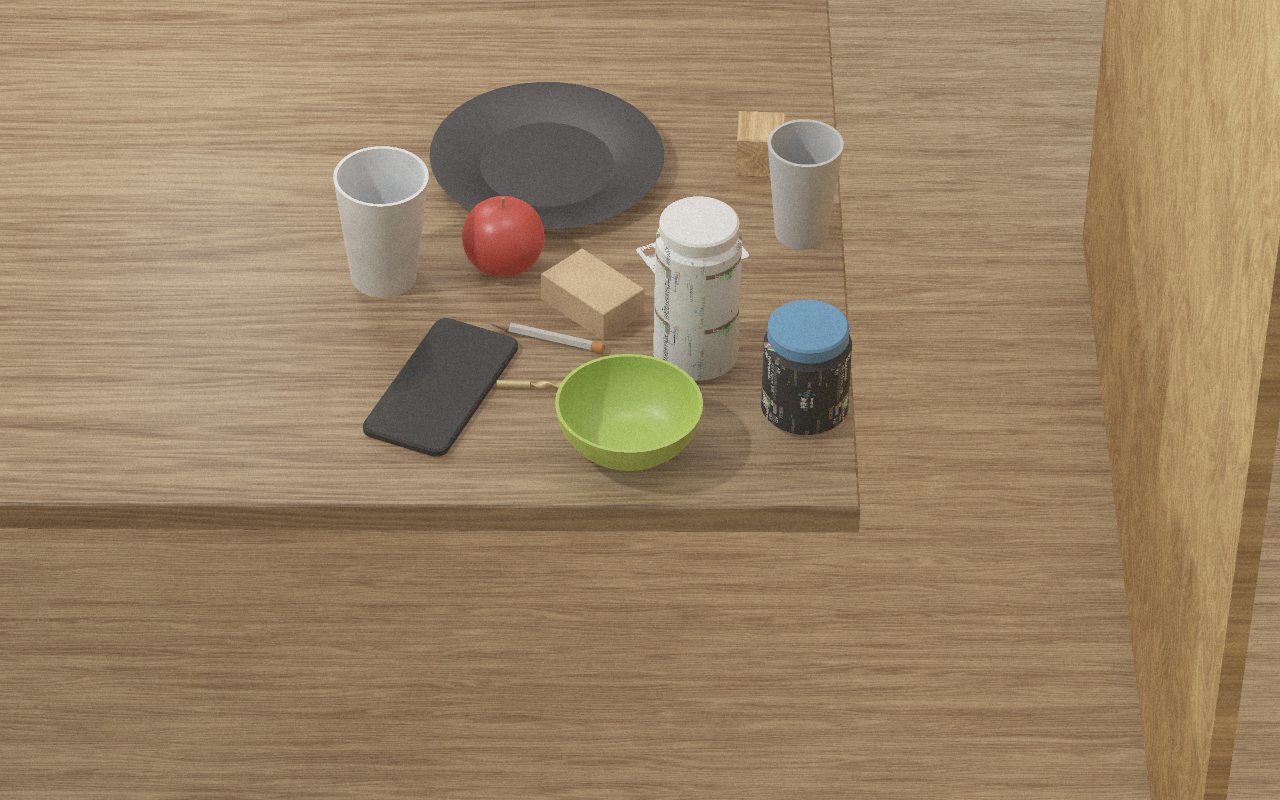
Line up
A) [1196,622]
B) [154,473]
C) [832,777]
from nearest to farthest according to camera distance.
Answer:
[154,473]
[1196,622]
[832,777]

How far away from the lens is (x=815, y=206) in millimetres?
4143

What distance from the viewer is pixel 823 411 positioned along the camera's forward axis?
397.6 centimetres

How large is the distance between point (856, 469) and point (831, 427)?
0.047 meters

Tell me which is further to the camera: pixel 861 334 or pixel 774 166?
pixel 861 334

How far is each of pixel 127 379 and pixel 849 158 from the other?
4.597ft

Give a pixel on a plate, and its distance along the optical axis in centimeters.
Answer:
(549, 152), 427.0 centimeters

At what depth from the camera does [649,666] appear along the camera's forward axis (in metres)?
4.651

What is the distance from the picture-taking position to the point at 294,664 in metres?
4.646

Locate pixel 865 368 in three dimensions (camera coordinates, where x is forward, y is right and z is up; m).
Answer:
(4.985, 0.236, 0.033)

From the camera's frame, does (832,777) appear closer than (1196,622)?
No

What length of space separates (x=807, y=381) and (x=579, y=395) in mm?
195

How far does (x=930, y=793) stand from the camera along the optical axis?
4.529 metres

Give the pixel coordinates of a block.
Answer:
(755, 141)

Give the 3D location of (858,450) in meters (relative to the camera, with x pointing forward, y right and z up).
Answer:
(4.890, 0.225, -0.052)

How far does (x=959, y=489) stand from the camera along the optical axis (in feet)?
15.905

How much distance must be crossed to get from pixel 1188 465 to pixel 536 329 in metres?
0.621

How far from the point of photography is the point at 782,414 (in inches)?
156.81

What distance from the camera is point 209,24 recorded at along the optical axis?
4410 millimetres
